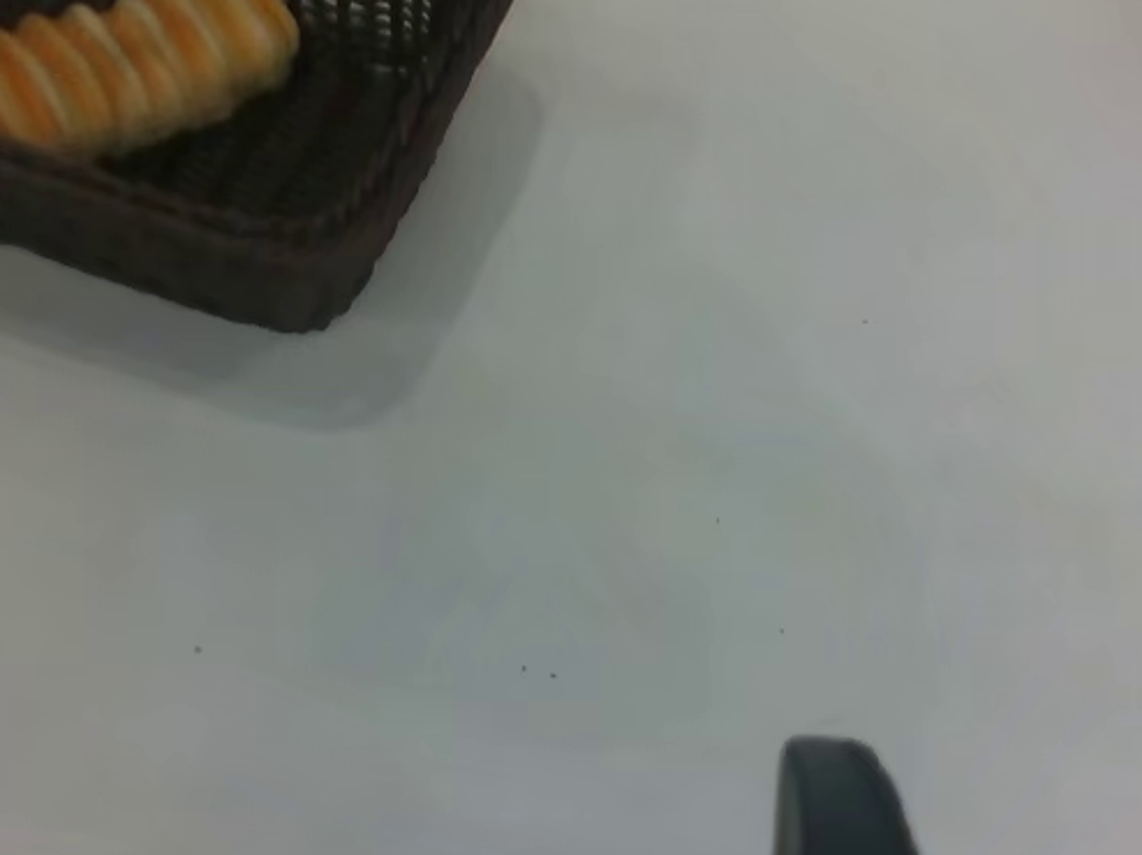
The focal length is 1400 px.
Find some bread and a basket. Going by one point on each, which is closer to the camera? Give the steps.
Bread: pixel (100, 63), depth ≈ 52.3 cm
Basket: pixel (276, 239), depth ≈ 45.8 cm
Depths: 45.8 < 52.3
Answer: basket
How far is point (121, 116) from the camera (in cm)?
52.7
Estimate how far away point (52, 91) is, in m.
0.510
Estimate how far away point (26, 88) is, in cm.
50.8
